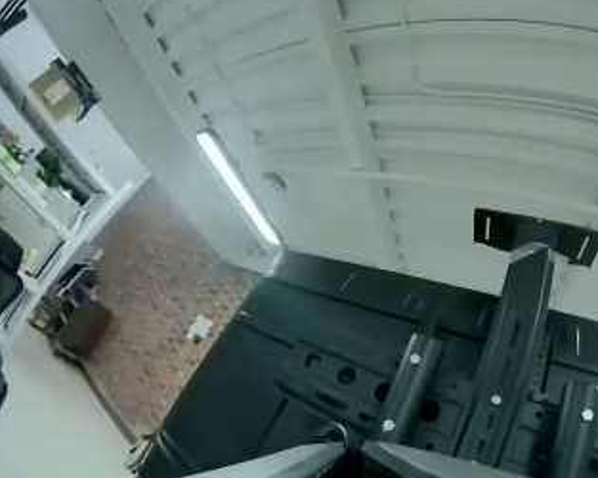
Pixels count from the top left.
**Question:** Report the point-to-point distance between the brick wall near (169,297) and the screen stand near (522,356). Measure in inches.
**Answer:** 167.9 inches or so.

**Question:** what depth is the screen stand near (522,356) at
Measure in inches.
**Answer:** Somewhere near 11.4 inches.

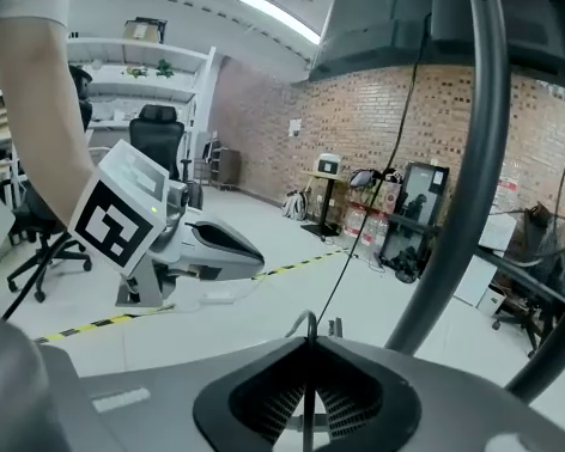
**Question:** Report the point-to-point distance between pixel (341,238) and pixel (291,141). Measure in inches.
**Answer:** 84.0 inches or so.

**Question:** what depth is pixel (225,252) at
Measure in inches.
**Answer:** Somewhere near 7.4 inches.

